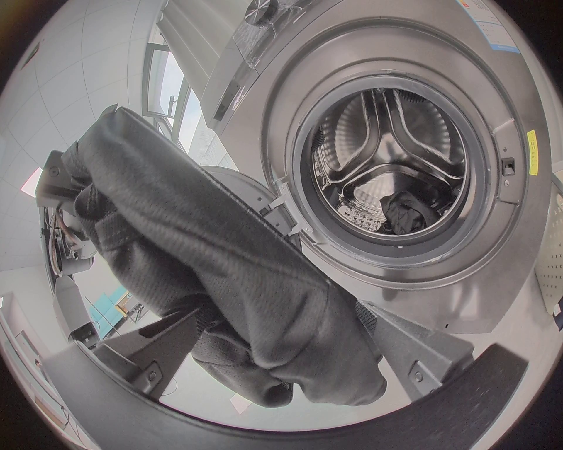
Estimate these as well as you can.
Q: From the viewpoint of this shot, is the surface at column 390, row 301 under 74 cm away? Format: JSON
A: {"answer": true}
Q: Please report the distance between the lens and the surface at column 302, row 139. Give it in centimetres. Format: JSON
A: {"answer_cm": 22.9}
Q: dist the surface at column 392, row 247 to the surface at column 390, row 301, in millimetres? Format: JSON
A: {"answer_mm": 152}
